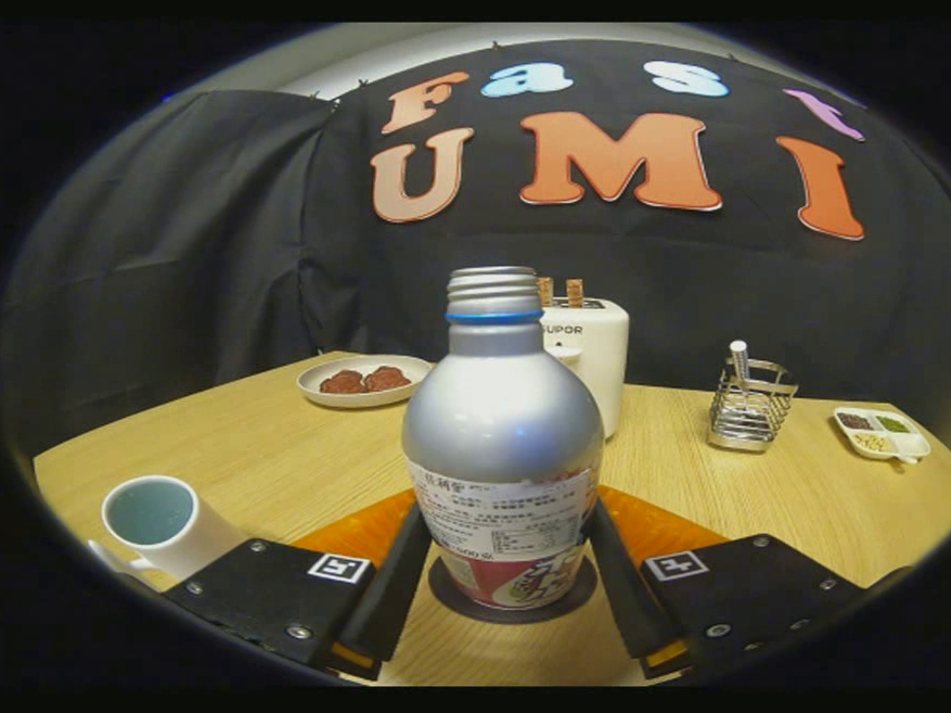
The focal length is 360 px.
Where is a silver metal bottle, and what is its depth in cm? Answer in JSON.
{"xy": [502, 418], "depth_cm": 9.3}
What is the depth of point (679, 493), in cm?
27.1
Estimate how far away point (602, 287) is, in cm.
63.8
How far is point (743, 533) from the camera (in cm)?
20.2
